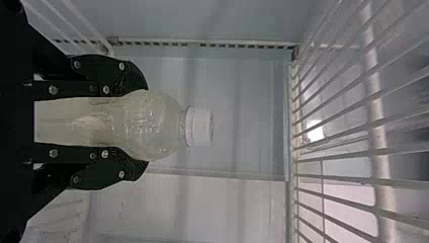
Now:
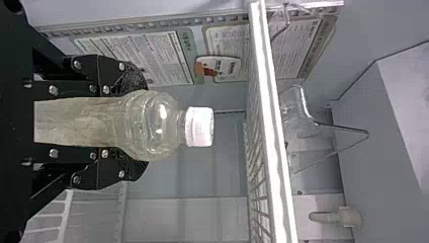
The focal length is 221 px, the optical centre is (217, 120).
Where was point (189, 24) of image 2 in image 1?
out of view
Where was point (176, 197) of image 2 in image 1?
[176, 173]
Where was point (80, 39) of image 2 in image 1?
out of view
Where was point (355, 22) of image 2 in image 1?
out of view
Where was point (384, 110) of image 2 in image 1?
out of view
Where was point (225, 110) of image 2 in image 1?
[263, 43]
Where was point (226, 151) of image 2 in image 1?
[256, 109]
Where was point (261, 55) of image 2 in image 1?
out of view
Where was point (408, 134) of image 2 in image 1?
out of view
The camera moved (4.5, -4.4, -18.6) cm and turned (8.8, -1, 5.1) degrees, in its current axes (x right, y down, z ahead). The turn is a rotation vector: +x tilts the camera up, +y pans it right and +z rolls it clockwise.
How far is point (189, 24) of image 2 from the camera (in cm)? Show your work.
In image 1: out of view, so can't triangulate
Depth by eye ≈ 26.9 cm
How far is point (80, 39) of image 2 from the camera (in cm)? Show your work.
In image 1: out of view, so can't triangulate
Depth by eye ≈ 28.7 cm
